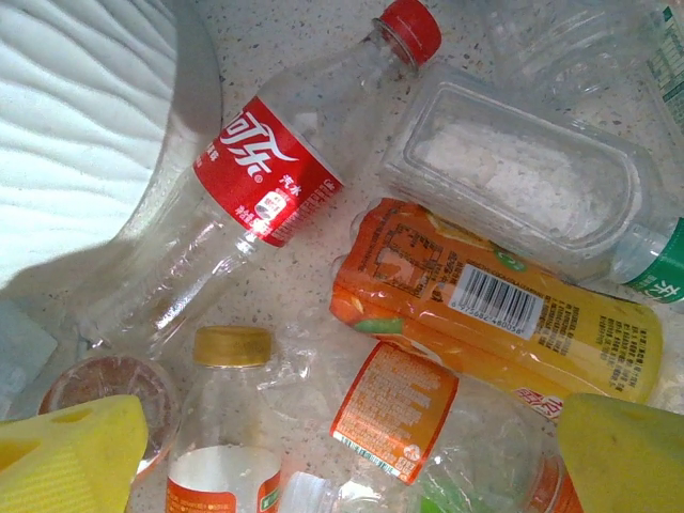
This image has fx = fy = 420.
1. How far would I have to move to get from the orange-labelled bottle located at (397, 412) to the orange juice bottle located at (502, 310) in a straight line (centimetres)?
6.1 centimeters
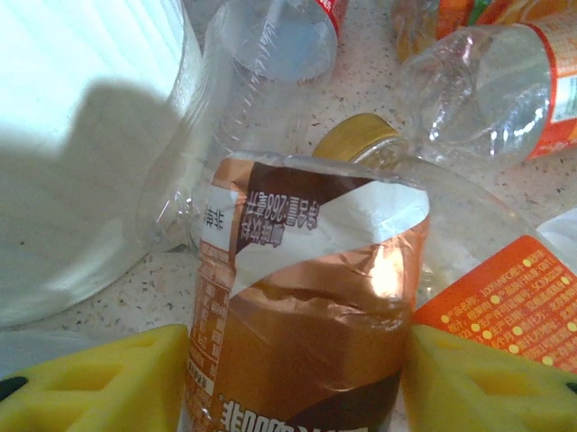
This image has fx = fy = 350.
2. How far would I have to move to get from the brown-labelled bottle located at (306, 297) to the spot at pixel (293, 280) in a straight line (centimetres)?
0.4 centimeters
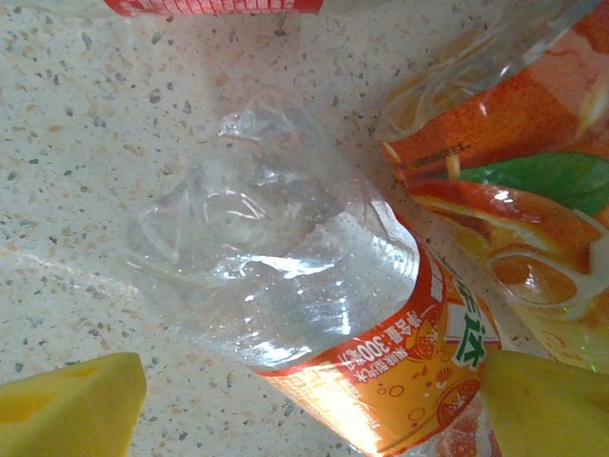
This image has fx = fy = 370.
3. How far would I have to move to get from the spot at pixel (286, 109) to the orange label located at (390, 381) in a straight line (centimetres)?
8.2 centimeters
